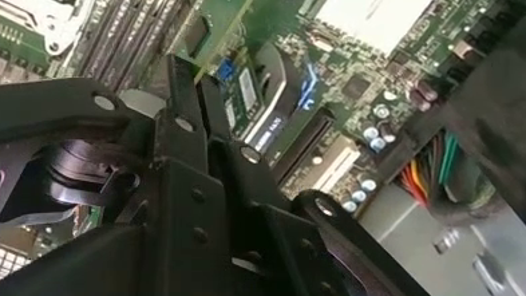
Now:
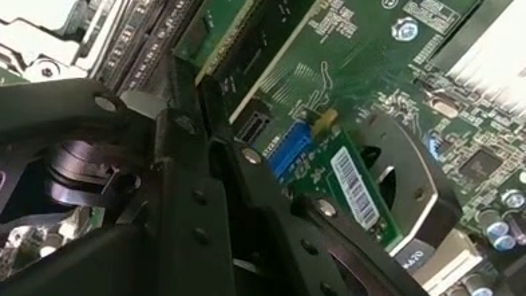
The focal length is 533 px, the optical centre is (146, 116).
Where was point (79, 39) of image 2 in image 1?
[72, 3]
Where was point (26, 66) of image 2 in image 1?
[37, 23]
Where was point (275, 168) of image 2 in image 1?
hidden
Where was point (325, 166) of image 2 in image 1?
[236, 82]
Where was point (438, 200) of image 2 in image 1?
[285, 85]
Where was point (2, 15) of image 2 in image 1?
out of view
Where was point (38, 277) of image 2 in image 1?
on the gripper
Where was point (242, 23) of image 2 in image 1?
out of view
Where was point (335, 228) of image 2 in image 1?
on the gripper
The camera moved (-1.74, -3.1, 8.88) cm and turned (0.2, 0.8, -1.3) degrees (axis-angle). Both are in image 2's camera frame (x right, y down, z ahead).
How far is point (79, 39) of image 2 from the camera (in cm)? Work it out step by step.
Same point in image 1: (72, 3)
Lens distortion: small
With the camera's turn undone = (72, 3) rotated by (-0.2, -0.8, 1.3) degrees = (67, 3)
Parallax in y = 3 - 39 = -36 px
Pixels from centre = 3 - 116 = -113 px
Depth = (focal length * move down - pixels from centre * move ahead) / parallax = (533 * (-3.1) - (-113) * 8.88) / (-36) = (-1652.3 - (-1003.44)) / (-36) = -648.86 / (-36) = 18.0 cm
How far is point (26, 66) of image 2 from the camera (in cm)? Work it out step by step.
Same point in image 1: (37, 23)
Lens distortion: small
With the camera's turn undone = (37, 23) rotated by (-0.2, -0.8, 1.3) degrees = (31, 22)
Parallax in y = 22 - 66 = -44 px
Pixels from centre = 22 - 116 = -94 px
Depth = (focal length * move down - pixels from centre * move ahead) / parallax = (533 * (-3.1) - (-94) * 8.88) / (-44) = (-1652.3 - (-834.72)) / (-44) = -817.58 / (-44) = 18.6 cm
